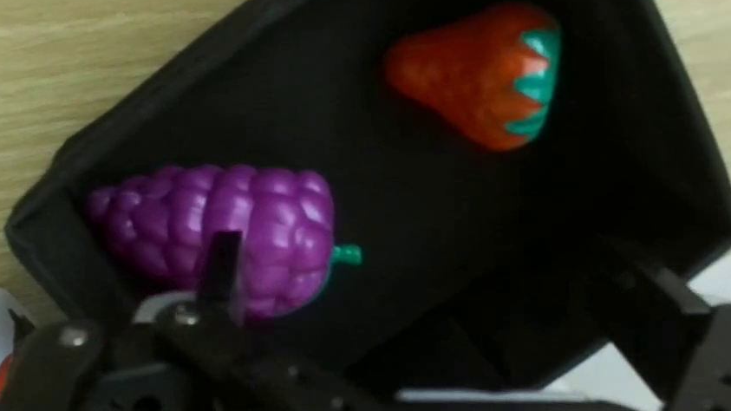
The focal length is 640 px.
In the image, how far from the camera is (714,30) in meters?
0.252

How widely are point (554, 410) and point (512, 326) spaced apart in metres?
0.123

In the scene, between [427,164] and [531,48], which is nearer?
[531,48]

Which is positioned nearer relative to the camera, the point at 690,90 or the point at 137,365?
the point at 137,365

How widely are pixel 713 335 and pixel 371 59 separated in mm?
131

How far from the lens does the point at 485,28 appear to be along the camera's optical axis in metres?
0.186

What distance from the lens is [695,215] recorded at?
210mm

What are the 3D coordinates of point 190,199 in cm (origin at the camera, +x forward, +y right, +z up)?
(17.7, -5.0, 0.2)

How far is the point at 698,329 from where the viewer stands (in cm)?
12.6

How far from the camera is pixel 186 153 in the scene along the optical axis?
20.4 centimetres

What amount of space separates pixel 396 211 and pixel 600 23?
0.090 meters

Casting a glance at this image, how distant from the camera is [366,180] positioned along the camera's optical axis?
22.6cm

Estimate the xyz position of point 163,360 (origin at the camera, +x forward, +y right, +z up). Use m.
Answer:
(0.110, -0.035, -0.027)

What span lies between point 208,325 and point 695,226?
163 mm

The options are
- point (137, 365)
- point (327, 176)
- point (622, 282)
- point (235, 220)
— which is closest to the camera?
point (137, 365)

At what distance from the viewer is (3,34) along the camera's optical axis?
0.612 feet

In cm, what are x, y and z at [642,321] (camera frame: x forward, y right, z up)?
(14.4, 5.9, -2.5)

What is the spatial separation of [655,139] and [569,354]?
0.071 meters

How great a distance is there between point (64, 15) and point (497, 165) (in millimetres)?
156

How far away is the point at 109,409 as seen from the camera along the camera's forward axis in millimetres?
108

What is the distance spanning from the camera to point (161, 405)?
11.3cm

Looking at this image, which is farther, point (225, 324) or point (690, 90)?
point (690, 90)

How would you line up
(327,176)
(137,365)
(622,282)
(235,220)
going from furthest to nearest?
(327,176) > (235,220) > (622,282) > (137,365)
